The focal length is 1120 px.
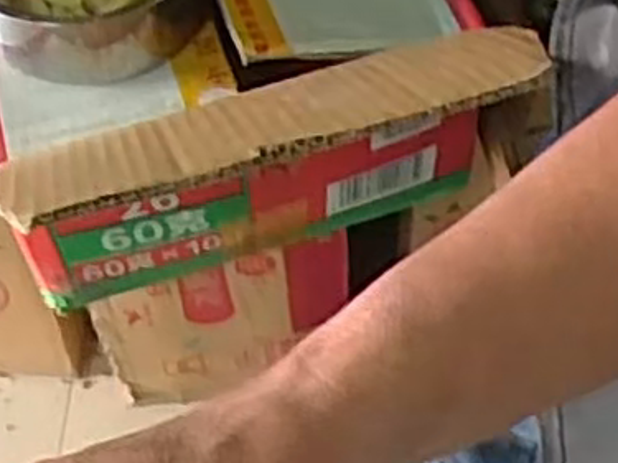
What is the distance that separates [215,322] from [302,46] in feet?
1.067

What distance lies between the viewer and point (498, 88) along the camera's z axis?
438 millimetres

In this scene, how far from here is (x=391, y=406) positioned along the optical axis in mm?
295

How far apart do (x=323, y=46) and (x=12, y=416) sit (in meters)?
0.507

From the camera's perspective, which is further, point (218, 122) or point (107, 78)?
point (107, 78)

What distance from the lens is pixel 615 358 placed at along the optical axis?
0.332m

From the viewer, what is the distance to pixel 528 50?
0.465 metres

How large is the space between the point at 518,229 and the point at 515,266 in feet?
0.041

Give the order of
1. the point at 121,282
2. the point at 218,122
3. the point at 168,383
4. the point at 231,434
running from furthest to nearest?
1. the point at 168,383
2. the point at 121,282
3. the point at 218,122
4. the point at 231,434

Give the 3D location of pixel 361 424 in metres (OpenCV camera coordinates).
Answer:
(0.014, 0.050, 0.290)

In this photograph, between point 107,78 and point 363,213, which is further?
point 363,213

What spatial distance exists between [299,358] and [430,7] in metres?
0.310

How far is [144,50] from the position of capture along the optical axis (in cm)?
57.2

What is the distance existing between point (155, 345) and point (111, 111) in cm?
32.3

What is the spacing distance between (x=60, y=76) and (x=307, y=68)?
0.126 metres

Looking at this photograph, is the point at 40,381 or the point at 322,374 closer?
the point at 322,374

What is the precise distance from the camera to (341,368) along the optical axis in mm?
289

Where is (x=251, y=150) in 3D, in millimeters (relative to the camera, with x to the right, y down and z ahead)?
(-22, -30, 425)

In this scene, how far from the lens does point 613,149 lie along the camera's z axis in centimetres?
33.1

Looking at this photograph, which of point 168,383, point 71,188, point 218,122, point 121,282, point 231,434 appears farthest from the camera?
point 168,383

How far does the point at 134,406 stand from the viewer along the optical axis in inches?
36.30

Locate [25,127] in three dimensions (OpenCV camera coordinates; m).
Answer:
(-0.138, -0.050, 0.544)

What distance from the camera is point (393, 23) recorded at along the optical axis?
0.554 m
